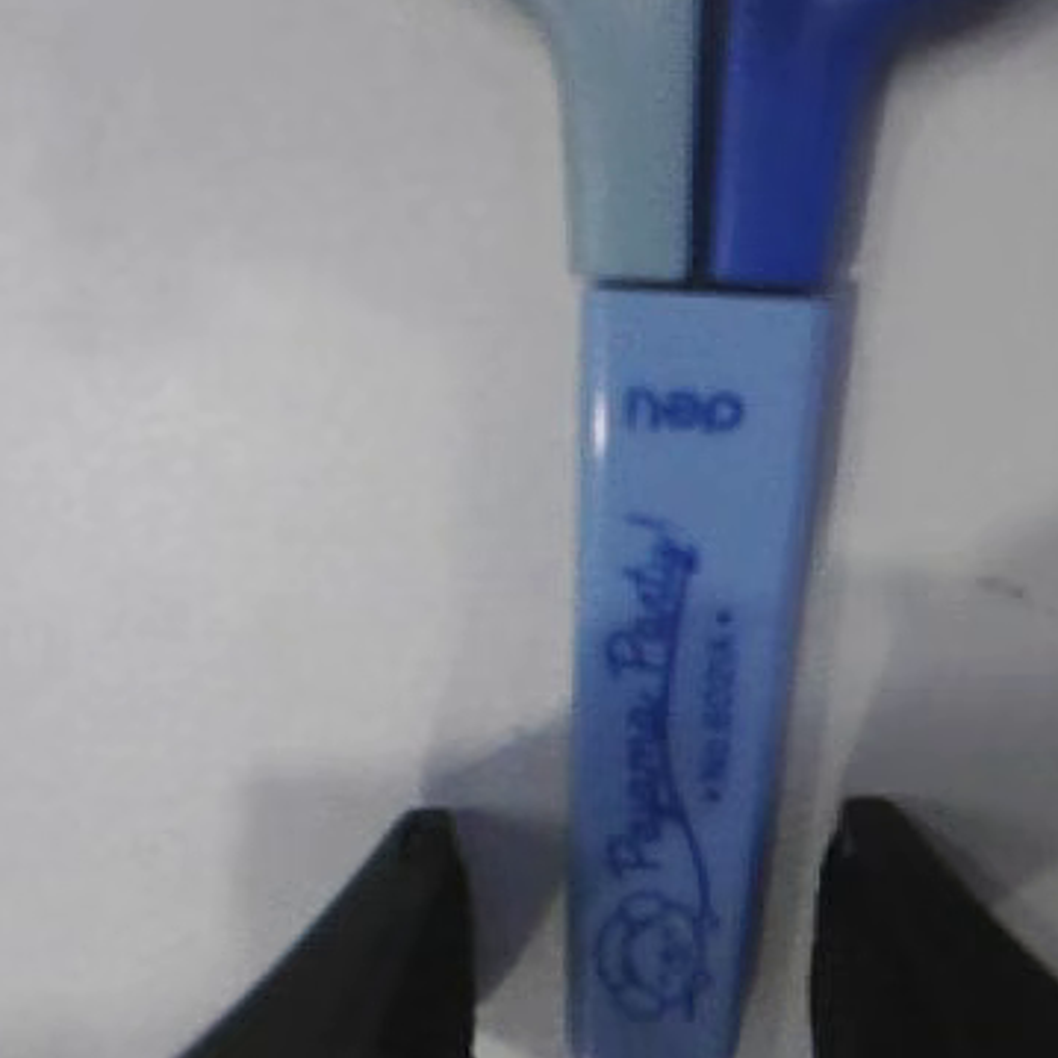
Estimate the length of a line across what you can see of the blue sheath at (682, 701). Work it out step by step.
Physical size ≈ 1.6 cm
Edges: (577, 698), (786, 704)
Size in the image = √((786 − 577)² + (704 − 698)²) = 209 px
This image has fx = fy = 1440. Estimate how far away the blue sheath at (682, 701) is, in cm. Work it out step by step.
Depth = focal length × physical size ÷ size in the image = 1440 × 1.6 ÷ 209 = 11.0 cm
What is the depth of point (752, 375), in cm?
10.6
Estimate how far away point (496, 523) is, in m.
0.115
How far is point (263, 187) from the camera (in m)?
0.110
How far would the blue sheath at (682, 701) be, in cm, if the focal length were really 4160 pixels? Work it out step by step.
Depth = focal length × physical size ÷ size in the image = 4160 × 1.6 ÷ 209 = 31.8 cm
